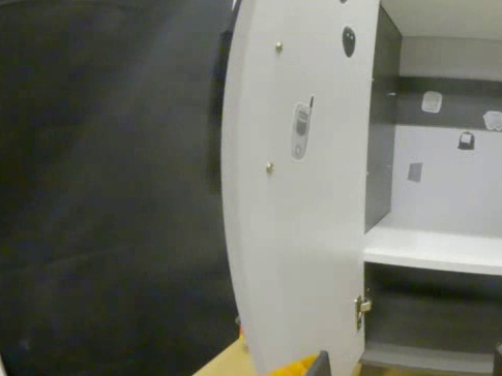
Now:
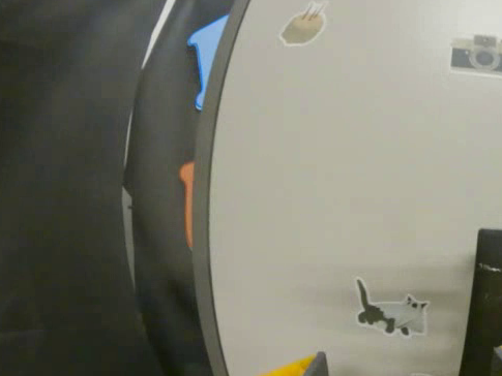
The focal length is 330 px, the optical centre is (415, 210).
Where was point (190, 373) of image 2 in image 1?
hidden
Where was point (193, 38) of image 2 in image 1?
hidden
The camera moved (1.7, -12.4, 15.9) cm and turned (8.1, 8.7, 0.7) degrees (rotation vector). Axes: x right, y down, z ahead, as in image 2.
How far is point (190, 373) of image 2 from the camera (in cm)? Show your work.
In image 1: hidden, so can't triangulate
Depth by eye ~ 68.2 cm
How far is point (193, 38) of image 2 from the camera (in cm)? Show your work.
In image 1: hidden, so can't triangulate
Depth by eye ~ 64.1 cm
